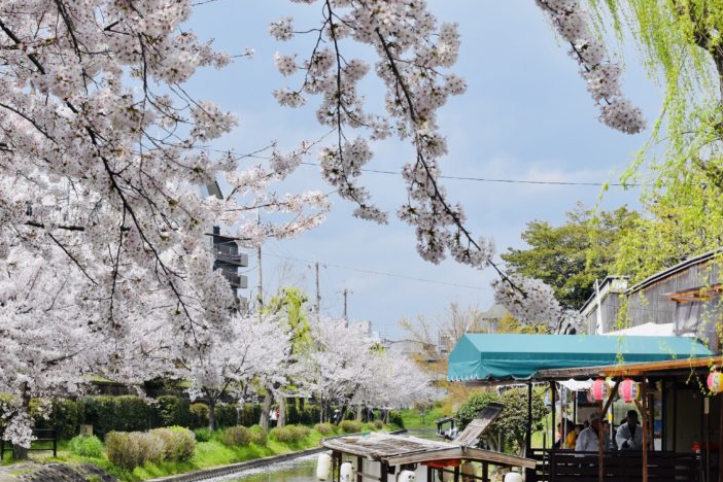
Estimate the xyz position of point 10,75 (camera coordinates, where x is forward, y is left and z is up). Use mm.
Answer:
(8663, 2814, 1326)

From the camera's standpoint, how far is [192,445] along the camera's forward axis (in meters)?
35.3

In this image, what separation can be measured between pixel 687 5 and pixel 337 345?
5433 cm

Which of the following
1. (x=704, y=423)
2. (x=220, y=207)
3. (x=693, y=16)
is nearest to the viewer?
(x=220, y=207)

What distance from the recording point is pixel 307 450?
4985 centimetres

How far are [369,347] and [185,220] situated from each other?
215 ft

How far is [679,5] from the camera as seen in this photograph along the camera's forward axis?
1424 cm

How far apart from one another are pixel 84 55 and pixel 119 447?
25642mm

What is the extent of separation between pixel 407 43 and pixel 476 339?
44.1 ft

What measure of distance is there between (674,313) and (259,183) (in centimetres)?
1517

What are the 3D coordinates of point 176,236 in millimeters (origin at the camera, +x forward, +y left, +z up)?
(6412, 1099, 27)

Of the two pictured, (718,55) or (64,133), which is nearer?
(64,133)

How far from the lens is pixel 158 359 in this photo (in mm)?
31574

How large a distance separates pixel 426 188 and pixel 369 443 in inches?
567

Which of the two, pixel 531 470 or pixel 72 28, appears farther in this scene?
pixel 531 470

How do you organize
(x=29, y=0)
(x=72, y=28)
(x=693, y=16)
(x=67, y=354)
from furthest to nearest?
1. (x=67, y=354)
2. (x=693, y=16)
3. (x=29, y=0)
4. (x=72, y=28)

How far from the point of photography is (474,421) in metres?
18.2

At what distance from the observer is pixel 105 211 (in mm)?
7325

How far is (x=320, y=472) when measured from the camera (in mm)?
20969

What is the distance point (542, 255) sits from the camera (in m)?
56.3

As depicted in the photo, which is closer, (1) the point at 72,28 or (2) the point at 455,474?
(1) the point at 72,28

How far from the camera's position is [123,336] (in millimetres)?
7299

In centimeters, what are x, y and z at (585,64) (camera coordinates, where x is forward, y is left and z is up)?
(496, -102, 80)
